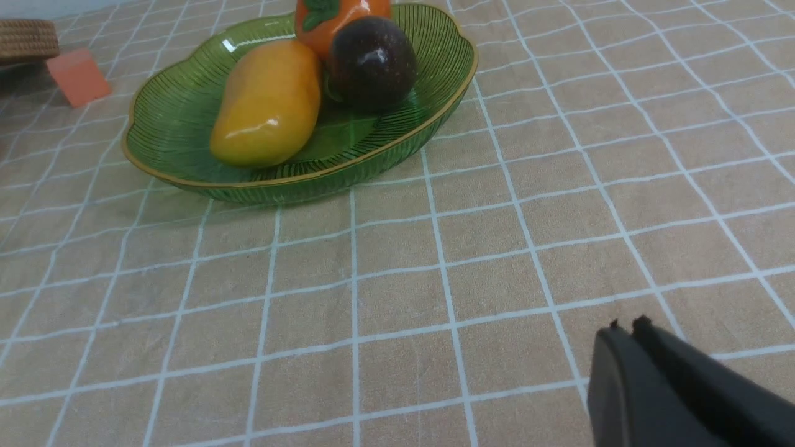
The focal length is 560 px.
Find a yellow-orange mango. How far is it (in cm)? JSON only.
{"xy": [267, 102], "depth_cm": 36.0}
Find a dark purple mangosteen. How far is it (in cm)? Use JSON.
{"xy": [372, 62], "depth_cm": 37.7}
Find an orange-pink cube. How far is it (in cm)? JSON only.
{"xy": [77, 77], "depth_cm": 50.4}
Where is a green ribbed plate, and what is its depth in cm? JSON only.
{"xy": [181, 112], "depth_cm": 44.3}
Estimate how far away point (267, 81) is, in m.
0.372
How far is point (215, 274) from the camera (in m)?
0.323
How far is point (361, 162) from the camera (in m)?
0.318
